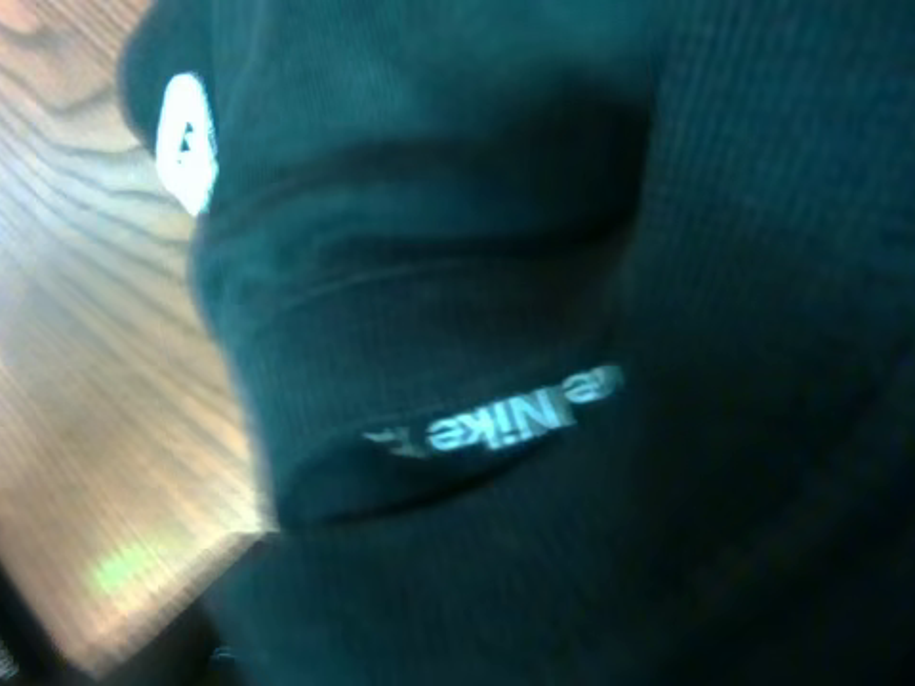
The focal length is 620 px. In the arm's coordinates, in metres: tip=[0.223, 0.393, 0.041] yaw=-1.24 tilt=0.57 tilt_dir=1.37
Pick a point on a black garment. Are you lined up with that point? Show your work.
Black garment: pixel (671, 201)
Where the gripper would land: (507, 467)
Gap right in the picture ≈ 0.037 m
Gap up in the picture ≈ 0.053 m
Picture right, in the arm's axes = (cos(yaw), sin(yaw)) = (cos(-1.24), sin(-1.24)) = (0.325, -0.946)
Picture up, in the arm's axes = (-sin(yaw), cos(yaw)) = (0.946, 0.325)
Move = gap right * picture right + gap up * picture up = 0.037 * (0.325, -0.946) + 0.053 * (0.946, 0.325) = (0.062, -0.018) m
Target = tip + move = (0.223, 0.393) + (0.062, -0.018) = (0.285, 0.375) m
Length of the move = sqrt(0.062^2 + (-0.018)^2) = 0.065 m
Lined up (within 0.02 m)? 0.065 >= 0.02, so no
